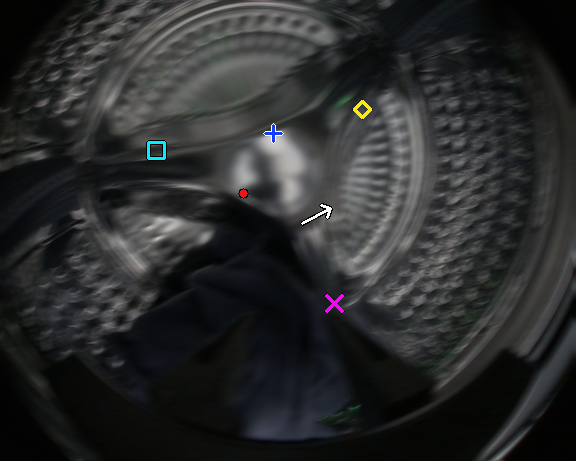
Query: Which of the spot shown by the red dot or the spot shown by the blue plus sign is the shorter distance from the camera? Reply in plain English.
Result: Measured from the camera, the closer of the spot shown by the red dot and the spot shown by the blue plus sign is the spot shown by the blue plus sign.
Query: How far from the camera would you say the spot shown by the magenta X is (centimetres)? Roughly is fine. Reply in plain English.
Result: The range from the camera to the spot shown by the magenta X is 24 centimeters.
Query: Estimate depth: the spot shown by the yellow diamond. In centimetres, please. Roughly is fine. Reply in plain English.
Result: The camera is separated from the spot shown by the yellow diamond by 14 centimeters.
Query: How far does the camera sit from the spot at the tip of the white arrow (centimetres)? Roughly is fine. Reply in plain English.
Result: The scene depth at the spot at the tip of the white arrow is 17 centimeters.
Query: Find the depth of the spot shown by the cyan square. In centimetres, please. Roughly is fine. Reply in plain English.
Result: The camera is separated from the spot shown by the cyan square by 12 centimeters.
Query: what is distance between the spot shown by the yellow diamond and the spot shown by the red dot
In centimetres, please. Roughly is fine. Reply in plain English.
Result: distance from the spot shown by the yellow diamond to the spot shown by the red dot is roughly 16 centimeters
